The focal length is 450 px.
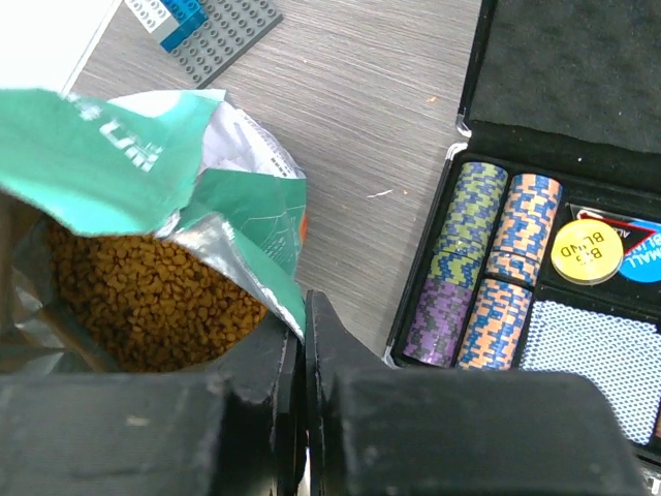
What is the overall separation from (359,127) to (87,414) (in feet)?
1.479

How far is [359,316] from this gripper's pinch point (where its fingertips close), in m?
0.279

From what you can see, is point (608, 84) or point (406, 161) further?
point (406, 161)

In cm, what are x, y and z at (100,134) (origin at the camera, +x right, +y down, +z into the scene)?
(-7.0, -3.5, 13.3)

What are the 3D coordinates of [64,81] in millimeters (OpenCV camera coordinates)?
(-353, -221, 573)

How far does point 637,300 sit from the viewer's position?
1.196 ft

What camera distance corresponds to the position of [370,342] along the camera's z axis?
16.35 inches

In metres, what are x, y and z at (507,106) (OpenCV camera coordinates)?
(0.145, -0.116, 0.372)

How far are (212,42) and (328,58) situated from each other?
142mm

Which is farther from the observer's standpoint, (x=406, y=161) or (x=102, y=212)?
(x=406, y=161)

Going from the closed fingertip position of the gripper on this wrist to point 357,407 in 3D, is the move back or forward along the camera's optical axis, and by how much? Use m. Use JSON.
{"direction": "back", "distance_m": 0.111}

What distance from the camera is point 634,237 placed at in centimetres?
36.6

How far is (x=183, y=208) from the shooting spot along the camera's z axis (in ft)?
0.397

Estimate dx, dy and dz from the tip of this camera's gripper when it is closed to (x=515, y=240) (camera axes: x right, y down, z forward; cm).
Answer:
(15.7, -2.3, 21.2)

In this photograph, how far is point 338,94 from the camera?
471mm

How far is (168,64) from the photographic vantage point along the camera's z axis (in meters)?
0.529

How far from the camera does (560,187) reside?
369mm

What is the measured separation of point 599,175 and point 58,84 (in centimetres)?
64.0

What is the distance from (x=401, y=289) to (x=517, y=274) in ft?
0.342

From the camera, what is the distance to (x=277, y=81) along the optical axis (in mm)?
491

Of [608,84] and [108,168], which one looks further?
[608,84]

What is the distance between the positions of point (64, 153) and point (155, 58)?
489 mm

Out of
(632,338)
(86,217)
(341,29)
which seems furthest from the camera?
(341,29)

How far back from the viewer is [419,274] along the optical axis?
39.3 cm

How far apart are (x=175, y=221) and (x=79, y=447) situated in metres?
0.088

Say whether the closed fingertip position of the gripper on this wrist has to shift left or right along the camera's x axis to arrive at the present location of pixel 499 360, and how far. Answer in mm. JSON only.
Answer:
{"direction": "right", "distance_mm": 139}

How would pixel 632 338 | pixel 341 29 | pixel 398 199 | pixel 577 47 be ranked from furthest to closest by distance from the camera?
pixel 341 29 → pixel 398 199 → pixel 632 338 → pixel 577 47
